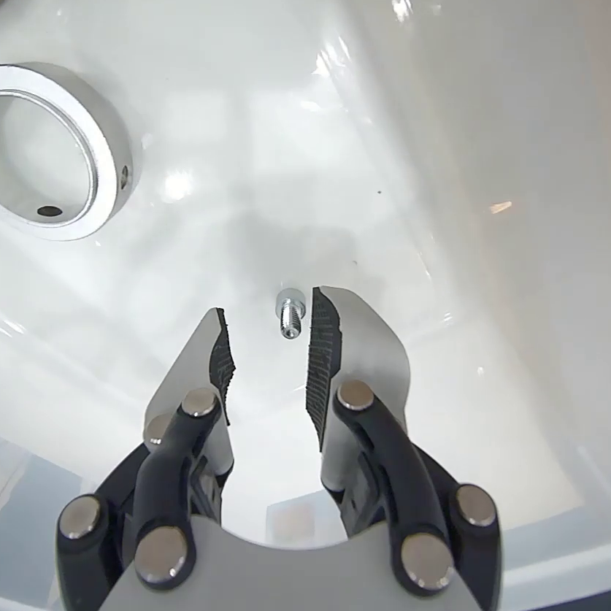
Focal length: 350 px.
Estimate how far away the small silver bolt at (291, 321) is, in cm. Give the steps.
True size: about 2.1 cm
Edge pixels: (291, 288), (291, 339)
Size in pixels = 339 - 288 = 51 px
Distance = focal length * true size / size in pixels = 350 * 2.1 / 51 = 14.4 cm
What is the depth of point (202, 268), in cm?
13.6
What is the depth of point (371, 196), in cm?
11.8
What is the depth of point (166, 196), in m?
0.118
